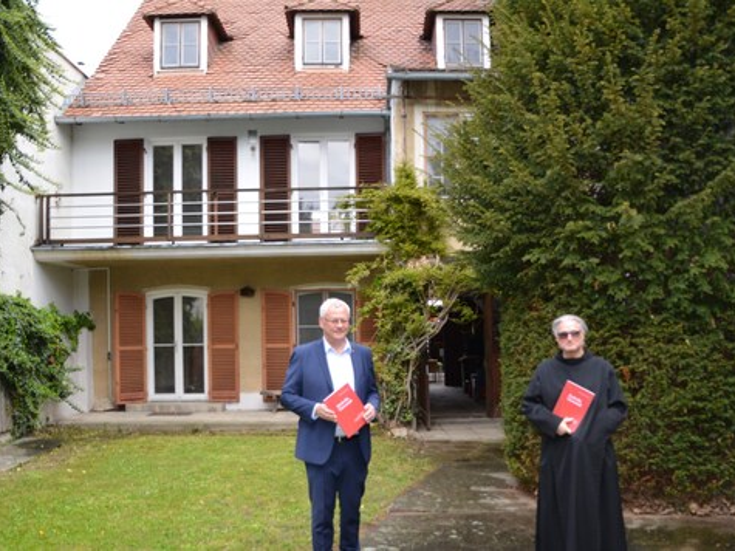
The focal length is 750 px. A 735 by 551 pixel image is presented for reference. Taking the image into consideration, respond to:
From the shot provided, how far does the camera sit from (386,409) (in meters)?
11.7

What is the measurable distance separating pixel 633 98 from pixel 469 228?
1.99m

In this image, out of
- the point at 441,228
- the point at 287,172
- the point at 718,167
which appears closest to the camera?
the point at 718,167

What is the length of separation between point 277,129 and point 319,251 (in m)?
2.79

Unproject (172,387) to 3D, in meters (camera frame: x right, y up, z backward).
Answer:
(-3.76, -2.17, -14.69)

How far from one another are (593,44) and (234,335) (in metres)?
9.63

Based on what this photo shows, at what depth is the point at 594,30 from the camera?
266 inches

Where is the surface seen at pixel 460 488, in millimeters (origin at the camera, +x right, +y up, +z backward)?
(975, -2232, -7862)

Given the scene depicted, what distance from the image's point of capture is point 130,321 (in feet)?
48.1

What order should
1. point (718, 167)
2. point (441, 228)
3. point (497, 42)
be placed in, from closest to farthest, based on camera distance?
point (718, 167), point (497, 42), point (441, 228)

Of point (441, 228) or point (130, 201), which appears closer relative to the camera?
point (441, 228)

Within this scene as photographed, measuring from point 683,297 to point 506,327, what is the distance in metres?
1.99

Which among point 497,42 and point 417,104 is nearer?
point 497,42

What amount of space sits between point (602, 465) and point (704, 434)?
2.41 meters

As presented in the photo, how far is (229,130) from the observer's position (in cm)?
1443

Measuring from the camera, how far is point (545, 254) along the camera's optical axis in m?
6.75

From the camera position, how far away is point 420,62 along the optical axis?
1520 cm

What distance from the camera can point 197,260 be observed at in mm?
14446

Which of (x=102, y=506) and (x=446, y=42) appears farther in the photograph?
(x=446, y=42)

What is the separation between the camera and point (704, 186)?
6.42m

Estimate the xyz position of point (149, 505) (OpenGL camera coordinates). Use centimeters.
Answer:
(-205, -216, -716)

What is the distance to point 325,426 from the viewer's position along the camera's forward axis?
4.71m

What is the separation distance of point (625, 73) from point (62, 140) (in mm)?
10994
